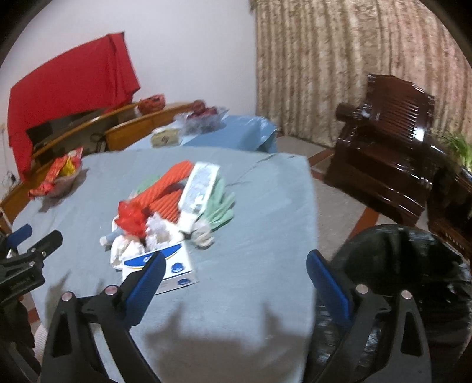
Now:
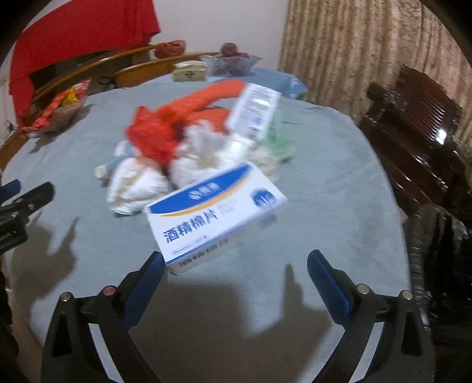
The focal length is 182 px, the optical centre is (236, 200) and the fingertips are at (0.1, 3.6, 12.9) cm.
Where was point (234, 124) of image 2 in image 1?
[182, 204]
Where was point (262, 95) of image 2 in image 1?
[203, 173]
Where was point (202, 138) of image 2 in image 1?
[156, 225]
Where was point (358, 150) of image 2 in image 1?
[295, 196]
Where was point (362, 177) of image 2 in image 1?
[290, 224]
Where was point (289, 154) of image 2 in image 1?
[225, 218]
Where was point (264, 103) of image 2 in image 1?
[205, 180]
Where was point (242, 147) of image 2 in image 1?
[188, 221]
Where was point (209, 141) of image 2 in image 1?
[161, 226]
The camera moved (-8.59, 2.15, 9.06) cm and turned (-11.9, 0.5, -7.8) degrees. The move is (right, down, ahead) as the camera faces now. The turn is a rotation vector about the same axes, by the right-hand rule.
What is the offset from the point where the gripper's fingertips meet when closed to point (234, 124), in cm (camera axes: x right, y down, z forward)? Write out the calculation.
Same point in image 1: (182, 204)
Lens distortion: small
With the camera's turn undone = (182, 204) rotated by (11.9, -0.5, 7.8) degrees = (182, 158)
Parallax in x = 182 - 234 = -52 px
Pixels from centre = 182 - 236 = -54 px
Depth = (focal length × move right - pixels from centre × move ahead) / parallax = (182 × (-8.59) - (-54) × 9.06) / (-52) = (-1563.38 - (-489.24)) / (-52) = -1074.14 / (-52) = 20.7 cm
Right of the camera ≈ -0.2 cm
Down from the camera ≈ -9.3 cm
From the fingertips = (right, down, depth) - fingertips = (-0.2, -9.3, 20.7) - (0.1, 3.6, 12.9) = (-0.3, -12.9, 7.8) cm
Between the fingers? no
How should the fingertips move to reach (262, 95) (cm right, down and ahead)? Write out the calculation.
Same point in image 1: (203, 173)
Lens distortion: too large to triangulate
Estimated depth ≈ 22.6 cm
Right of the camera ≈ 3.7 cm
Down from the camera ≈ -15.1 cm
From the fingertips = (right, down, depth) - fingertips = (3.7, -15.1, 22.6) - (0.1, 3.6, 12.9) = (3.6, -18.7, 9.7) cm
Between the fingers? no
